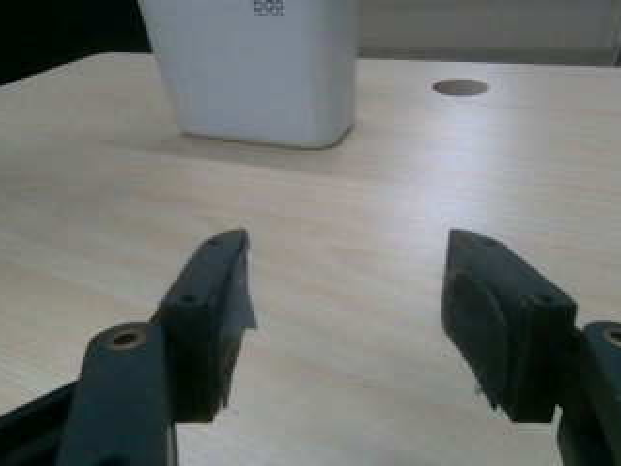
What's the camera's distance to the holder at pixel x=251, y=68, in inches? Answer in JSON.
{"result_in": 11}
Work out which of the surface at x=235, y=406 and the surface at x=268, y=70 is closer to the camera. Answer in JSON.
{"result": "surface at x=235, y=406"}
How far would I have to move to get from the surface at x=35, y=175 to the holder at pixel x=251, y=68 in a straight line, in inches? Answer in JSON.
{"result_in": 7}
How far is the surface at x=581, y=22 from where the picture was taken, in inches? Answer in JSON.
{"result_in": 49}
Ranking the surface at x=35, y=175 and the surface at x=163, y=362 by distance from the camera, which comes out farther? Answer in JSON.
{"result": "surface at x=35, y=175"}
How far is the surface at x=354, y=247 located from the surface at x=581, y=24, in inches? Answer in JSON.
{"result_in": 57}
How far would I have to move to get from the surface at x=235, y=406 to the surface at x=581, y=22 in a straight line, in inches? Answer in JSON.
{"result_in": 61}
